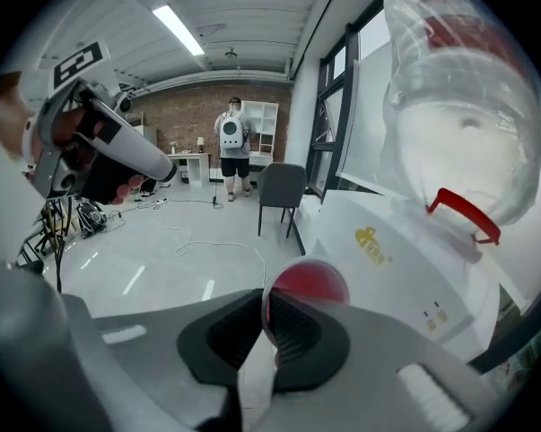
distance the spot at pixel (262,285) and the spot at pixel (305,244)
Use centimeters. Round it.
Roughly 56 centimeters
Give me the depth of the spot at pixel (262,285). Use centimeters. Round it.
Roughly 95 centimeters
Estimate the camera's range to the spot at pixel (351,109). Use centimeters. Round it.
Roughly 105 centimeters
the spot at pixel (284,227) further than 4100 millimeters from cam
No
